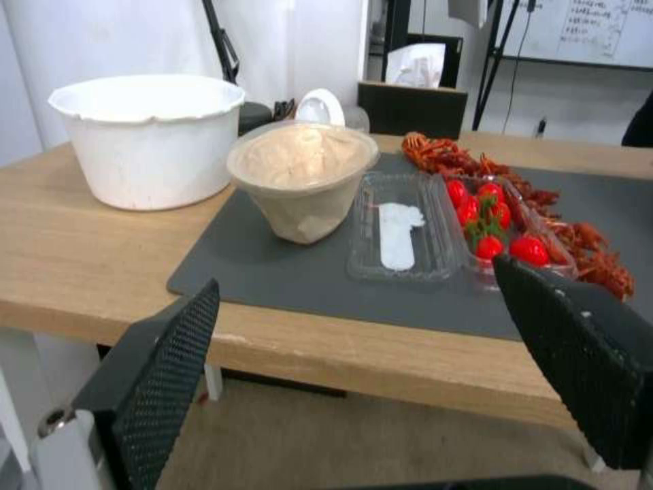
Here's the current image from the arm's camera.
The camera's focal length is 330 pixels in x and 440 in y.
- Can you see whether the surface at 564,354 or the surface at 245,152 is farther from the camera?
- the surface at 245,152
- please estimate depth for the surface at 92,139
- 359 mm
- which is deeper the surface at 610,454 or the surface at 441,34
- the surface at 441,34
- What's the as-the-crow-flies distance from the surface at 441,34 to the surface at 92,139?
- 2640 mm
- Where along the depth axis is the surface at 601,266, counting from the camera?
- 304 mm
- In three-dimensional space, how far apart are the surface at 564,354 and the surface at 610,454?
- 18 mm
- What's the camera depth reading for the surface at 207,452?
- 1048 mm
